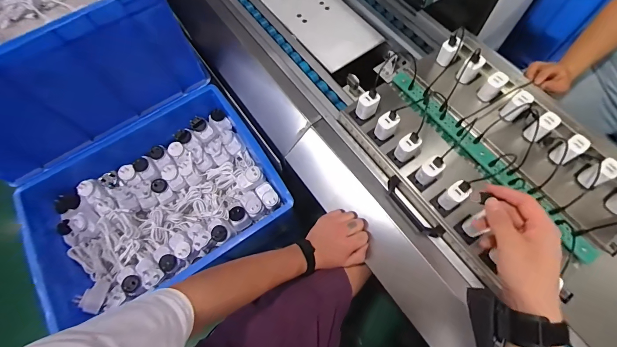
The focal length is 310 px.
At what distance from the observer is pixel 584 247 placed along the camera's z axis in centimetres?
51.2

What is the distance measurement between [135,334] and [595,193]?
0.754 meters

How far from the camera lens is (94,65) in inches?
29.25

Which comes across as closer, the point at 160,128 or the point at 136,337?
the point at 136,337

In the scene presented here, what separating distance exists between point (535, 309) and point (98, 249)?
0.886 metres

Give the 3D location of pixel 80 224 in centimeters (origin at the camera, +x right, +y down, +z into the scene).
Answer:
(-54.7, 12.2, 74.2)

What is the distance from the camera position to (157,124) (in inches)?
30.81

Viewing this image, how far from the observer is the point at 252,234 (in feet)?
2.129

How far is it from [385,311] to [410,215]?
23.79 inches

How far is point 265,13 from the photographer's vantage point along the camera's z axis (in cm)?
82.4

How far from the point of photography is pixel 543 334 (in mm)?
313

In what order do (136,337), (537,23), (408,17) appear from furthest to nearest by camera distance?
(537,23)
(408,17)
(136,337)

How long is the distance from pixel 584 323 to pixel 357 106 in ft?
1.989

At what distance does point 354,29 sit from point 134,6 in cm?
51.1

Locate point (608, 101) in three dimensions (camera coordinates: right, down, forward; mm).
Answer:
(740, -178, 743)

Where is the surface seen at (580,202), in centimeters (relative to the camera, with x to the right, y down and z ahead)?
(51.0, 5.4, 56.7)

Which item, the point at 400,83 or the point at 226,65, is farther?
the point at 226,65

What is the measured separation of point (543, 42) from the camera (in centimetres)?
98.3

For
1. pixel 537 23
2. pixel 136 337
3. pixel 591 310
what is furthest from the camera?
pixel 537 23

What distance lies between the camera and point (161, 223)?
76.1 cm

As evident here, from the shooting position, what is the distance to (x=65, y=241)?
2.450ft

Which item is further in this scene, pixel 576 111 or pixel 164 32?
pixel 576 111

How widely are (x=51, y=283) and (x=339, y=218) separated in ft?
2.213
